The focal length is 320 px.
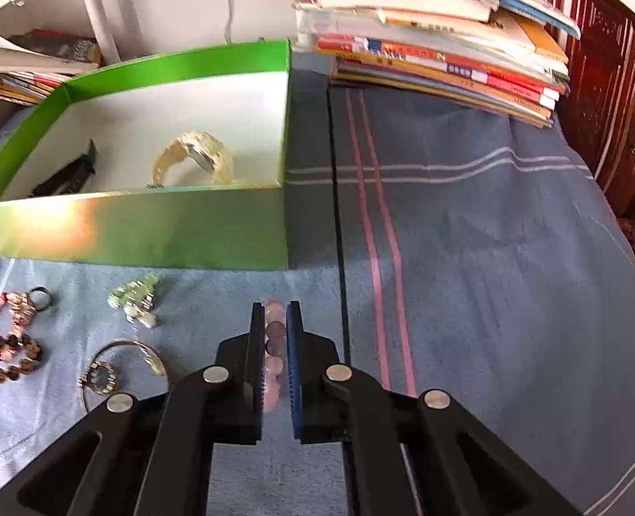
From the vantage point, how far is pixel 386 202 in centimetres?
23.2

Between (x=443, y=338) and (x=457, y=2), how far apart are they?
0.945 ft

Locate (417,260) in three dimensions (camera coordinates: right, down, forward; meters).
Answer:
(0.065, 0.002, 0.201)

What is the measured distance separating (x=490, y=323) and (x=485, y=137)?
188 mm

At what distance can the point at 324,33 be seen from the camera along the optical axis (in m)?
0.25

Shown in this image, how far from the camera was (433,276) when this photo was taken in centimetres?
19.7

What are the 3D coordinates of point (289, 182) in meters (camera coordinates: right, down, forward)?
(-0.021, -0.059, 0.244)

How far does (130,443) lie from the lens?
0.05m

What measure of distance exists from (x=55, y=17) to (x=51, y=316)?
0.62 metres

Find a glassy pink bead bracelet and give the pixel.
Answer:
(273, 350)

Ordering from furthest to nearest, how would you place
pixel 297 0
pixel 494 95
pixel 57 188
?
pixel 494 95 → pixel 297 0 → pixel 57 188

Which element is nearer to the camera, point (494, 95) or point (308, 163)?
point (308, 163)

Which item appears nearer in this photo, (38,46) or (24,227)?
(24,227)

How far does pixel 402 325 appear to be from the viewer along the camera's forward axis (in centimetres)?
18.1

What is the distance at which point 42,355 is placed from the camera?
0.500ft

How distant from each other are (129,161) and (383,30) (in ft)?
0.91

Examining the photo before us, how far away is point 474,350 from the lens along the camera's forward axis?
171 millimetres

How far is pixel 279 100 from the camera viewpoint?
297 millimetres
